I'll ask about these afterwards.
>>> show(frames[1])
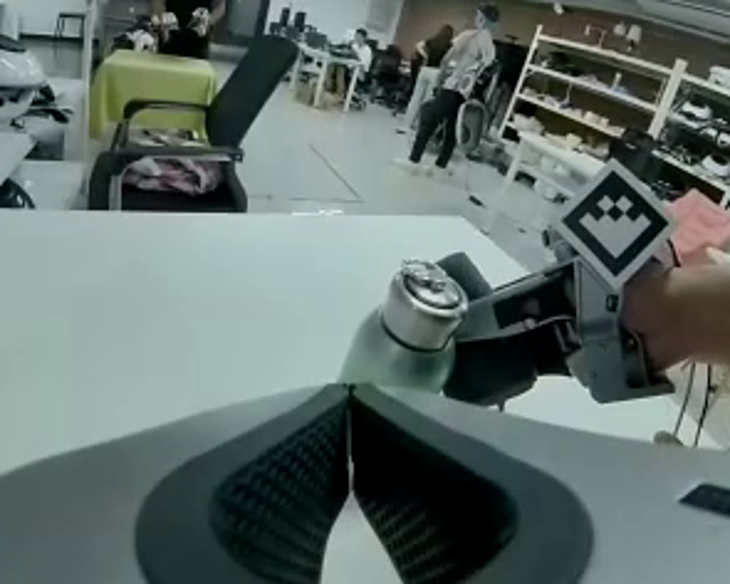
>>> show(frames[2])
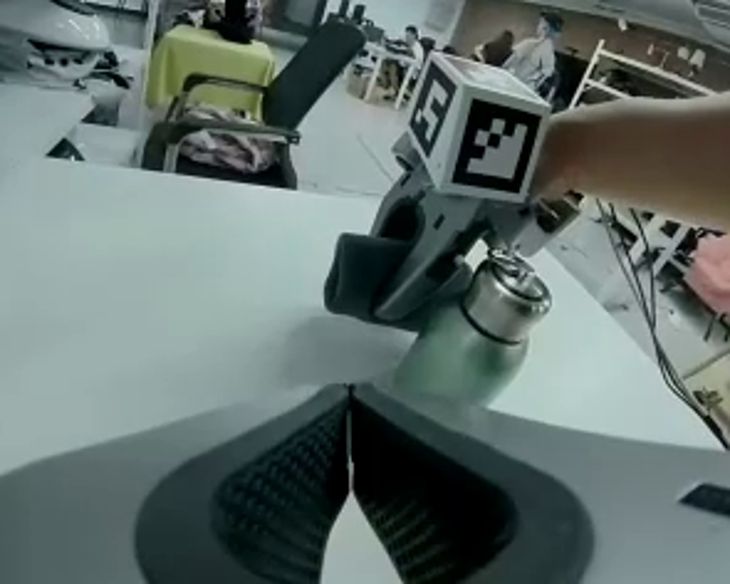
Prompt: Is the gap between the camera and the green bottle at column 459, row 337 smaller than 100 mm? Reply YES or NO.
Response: NO

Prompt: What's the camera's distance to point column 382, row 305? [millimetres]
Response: 287

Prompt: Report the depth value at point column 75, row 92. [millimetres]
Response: 743

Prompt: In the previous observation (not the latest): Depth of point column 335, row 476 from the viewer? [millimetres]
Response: 109

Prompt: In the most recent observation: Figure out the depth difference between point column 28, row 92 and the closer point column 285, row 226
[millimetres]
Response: 230

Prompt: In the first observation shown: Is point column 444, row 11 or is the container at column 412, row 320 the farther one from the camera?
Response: point column 444, row 11

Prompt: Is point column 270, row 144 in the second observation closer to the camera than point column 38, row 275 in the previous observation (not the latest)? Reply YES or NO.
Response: NO

